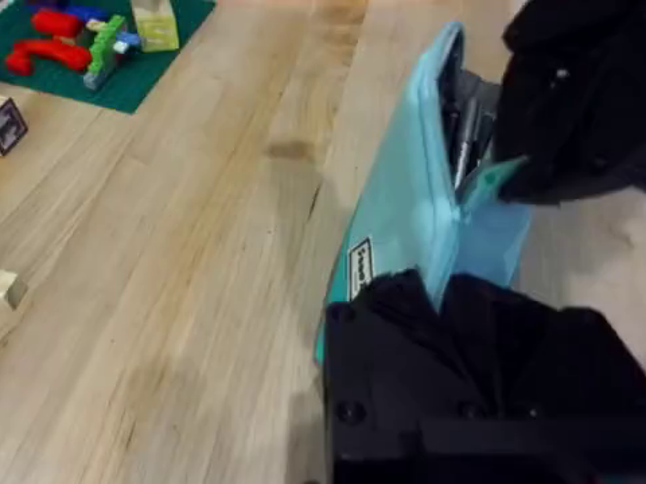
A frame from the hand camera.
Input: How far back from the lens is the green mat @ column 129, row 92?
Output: 14.6 in
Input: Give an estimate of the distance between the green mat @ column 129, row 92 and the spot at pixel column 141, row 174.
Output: 3.3 in
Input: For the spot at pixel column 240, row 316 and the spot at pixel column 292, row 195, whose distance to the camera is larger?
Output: the spot at pixel column 292, row 195
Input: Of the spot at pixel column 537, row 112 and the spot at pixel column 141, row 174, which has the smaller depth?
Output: the spot at pixel column 537, row 112
